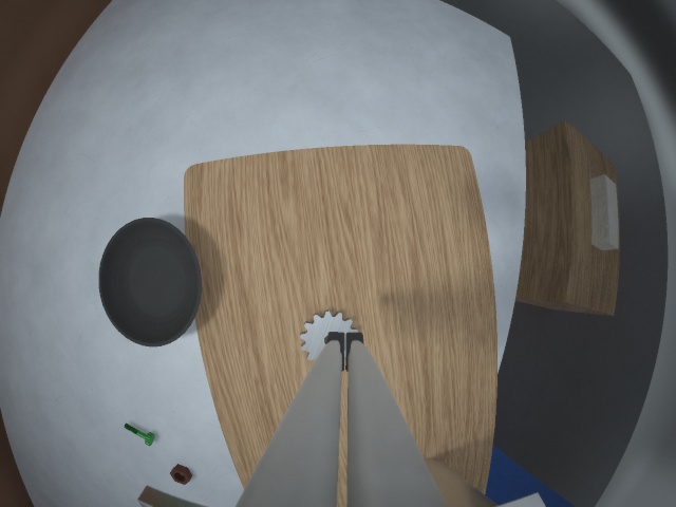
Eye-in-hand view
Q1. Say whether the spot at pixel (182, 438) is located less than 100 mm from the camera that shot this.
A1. no

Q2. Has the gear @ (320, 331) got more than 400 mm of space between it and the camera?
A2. no

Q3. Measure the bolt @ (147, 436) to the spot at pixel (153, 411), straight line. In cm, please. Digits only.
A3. 2.8

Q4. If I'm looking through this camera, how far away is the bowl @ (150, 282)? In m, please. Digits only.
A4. 0.197

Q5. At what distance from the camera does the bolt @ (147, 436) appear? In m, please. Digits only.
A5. 0.177

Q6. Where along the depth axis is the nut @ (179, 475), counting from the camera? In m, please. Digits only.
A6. 0.184

